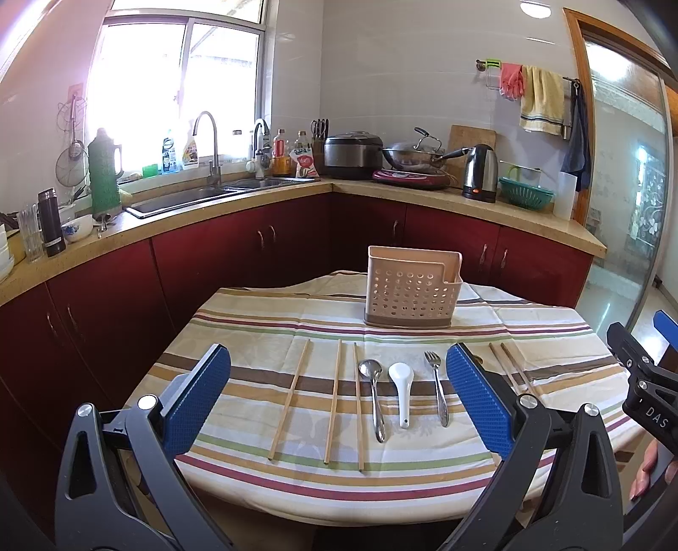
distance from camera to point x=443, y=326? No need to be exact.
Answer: 0.51 m
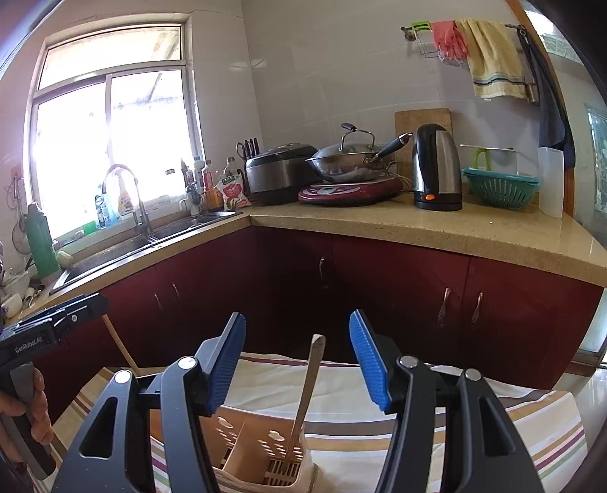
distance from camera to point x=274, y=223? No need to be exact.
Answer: 0.76 m
